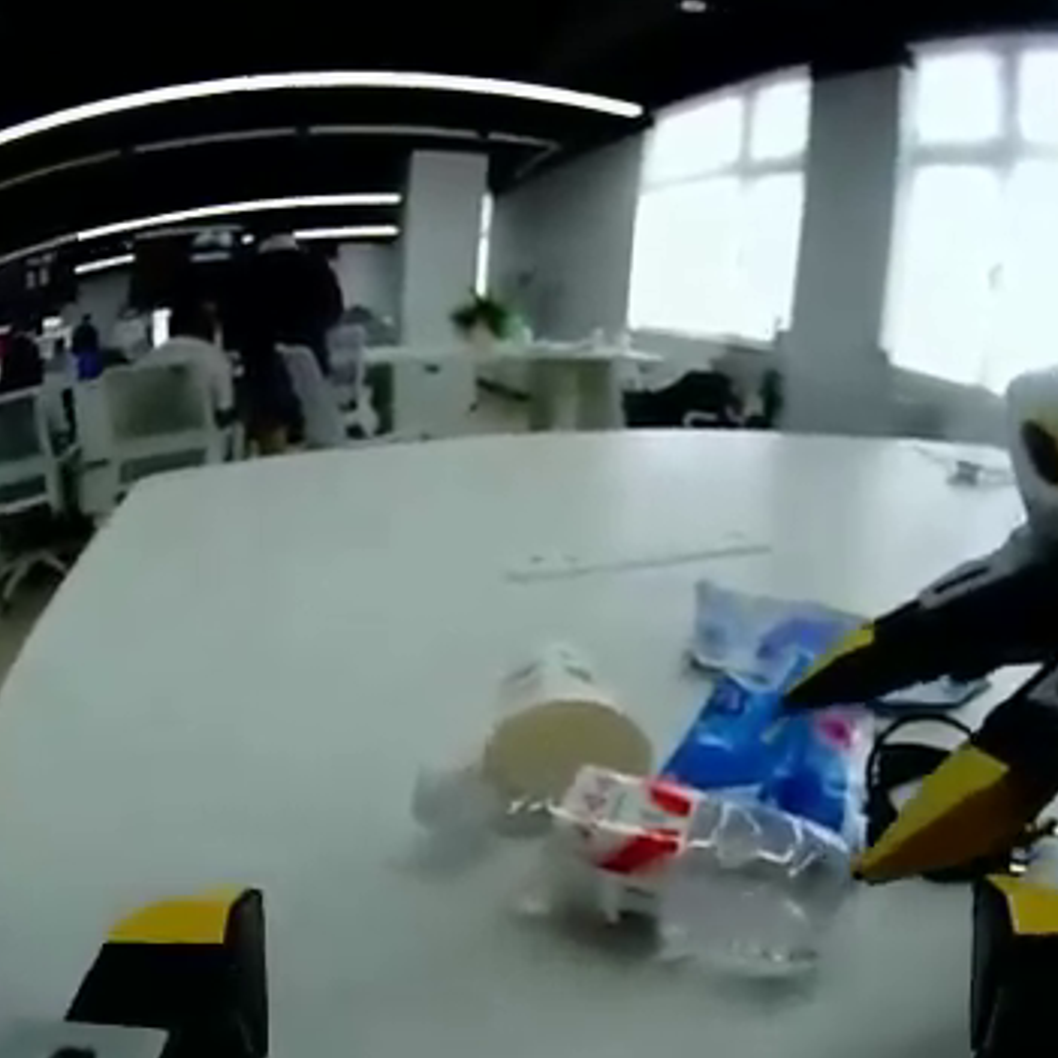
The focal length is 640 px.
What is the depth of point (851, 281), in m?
2.62
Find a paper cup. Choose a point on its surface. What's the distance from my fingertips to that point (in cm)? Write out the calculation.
Where the fingertips would meet: pixel (587, 869), depth ≈ 12.4 cm
Paper cup: pixel (559, 724), depth ≈ 26.8 cm
Ahead = object depth - fingertip depth = 26.8 - 12.4 = 14.4 cm
Right of the fingertips ≈ -1.5 cm
Down from the fingertips ≈ -0.7 cm
Total distance = √(ahead² + right² + down²) = √(14.4² + (-1.5)² + (-0.7)²) = 14.5 cm
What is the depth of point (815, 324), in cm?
288.3
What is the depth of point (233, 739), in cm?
31.8
